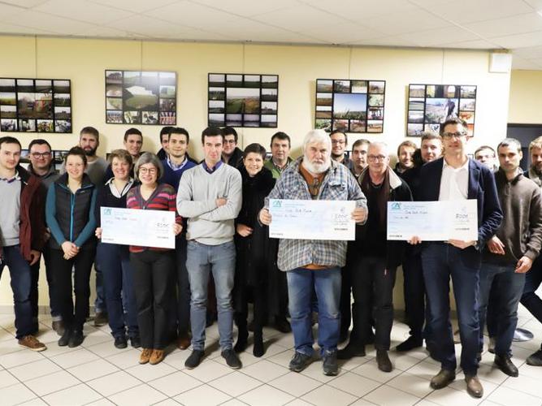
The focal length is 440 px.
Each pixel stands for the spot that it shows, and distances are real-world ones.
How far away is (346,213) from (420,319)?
53.4 inches

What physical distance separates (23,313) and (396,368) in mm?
3023

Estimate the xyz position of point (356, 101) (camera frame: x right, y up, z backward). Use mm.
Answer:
(890, 1063, -4622)

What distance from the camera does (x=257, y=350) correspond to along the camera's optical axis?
3508 mm

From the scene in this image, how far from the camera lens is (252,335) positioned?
13.0ft

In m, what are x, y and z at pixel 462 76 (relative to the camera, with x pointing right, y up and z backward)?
(2.00, 1.32, -4.61)

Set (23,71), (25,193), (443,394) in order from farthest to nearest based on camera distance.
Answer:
(23,71) → (25,193) → (443,394)

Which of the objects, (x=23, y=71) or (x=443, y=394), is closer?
(x=443, y=394)

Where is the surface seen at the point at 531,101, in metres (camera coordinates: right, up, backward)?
(3.86, 1.51, -6.53)

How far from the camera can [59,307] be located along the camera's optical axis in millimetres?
3769

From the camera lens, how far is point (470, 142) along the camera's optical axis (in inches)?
183

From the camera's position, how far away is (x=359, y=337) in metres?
3.44

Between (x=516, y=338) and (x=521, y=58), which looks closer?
(x=516, y=338)

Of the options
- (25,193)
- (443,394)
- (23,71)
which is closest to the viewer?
(443,394)

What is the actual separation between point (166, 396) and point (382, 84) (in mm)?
3536

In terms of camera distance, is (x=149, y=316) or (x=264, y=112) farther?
(x=264, y=112)

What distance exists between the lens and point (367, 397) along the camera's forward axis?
2906mm

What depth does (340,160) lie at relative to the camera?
4179 mm

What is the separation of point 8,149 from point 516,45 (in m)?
4.79

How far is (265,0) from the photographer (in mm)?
3368

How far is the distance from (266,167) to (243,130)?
100 centimetres

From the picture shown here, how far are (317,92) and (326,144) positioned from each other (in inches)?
68.2

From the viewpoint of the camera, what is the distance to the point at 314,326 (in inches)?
169
